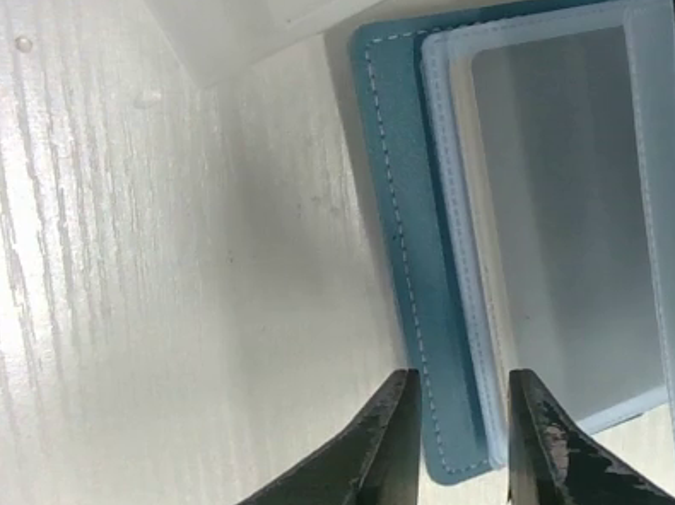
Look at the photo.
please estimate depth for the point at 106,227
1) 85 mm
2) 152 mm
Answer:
2)
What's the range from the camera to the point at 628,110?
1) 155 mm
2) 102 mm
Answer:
1)
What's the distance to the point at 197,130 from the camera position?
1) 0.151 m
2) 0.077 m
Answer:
1)
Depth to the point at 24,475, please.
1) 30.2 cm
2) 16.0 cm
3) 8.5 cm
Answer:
2)
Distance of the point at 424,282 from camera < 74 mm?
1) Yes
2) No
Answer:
2)
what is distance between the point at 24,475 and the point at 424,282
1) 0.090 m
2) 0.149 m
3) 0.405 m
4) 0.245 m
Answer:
1)
